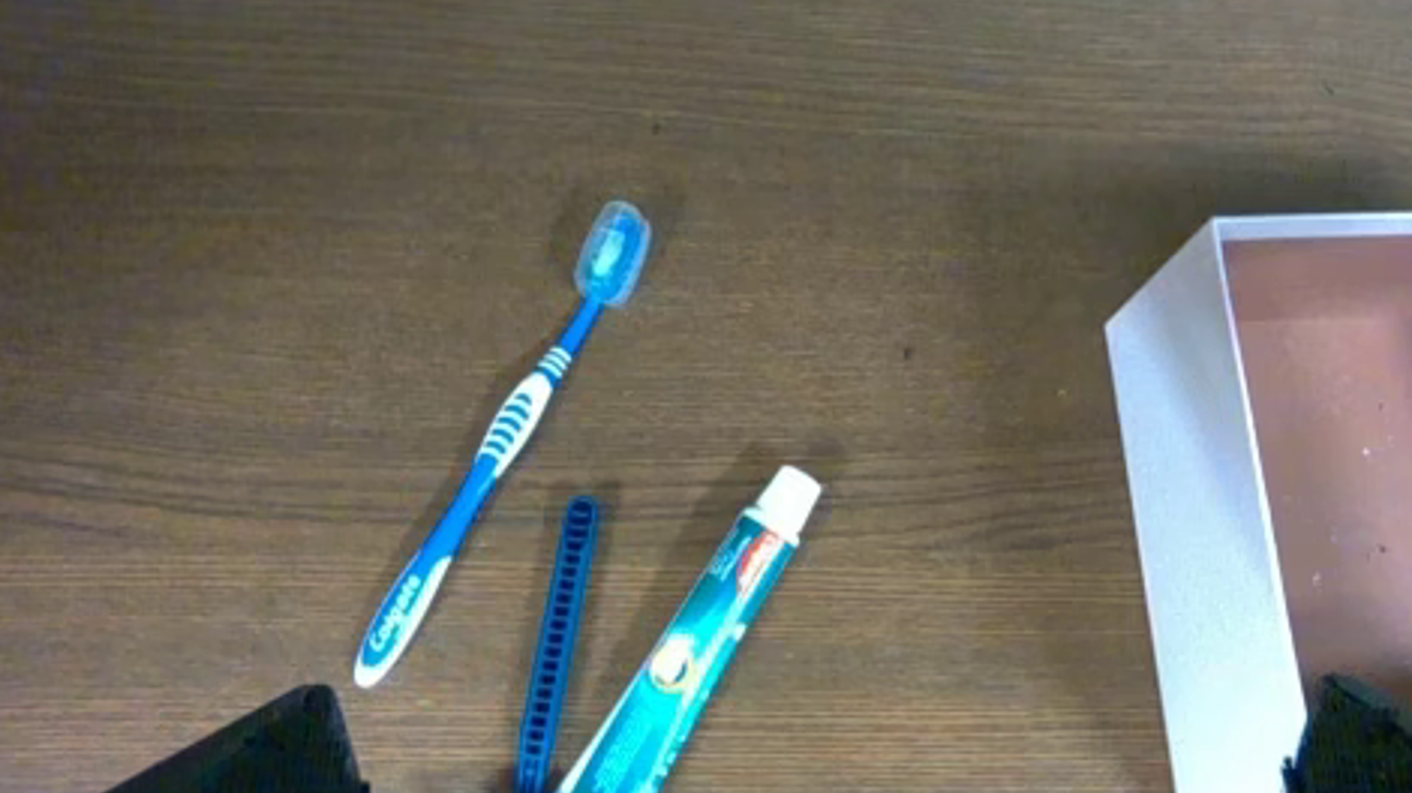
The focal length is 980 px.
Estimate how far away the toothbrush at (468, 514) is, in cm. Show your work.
True size ~ 18.4 cm
Opposite edges: (374, 682), (639, 211)
Apparent size = sqrt((639 - 374)**2 + (682 - 211)**2) = 540 px
Distance from the camera = focal length * true size / apparent size = 980 * 18.4 / 540 = 33.4 cm
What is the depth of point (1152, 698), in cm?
34.1
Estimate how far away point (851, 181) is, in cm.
39.4
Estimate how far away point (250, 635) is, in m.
0.32
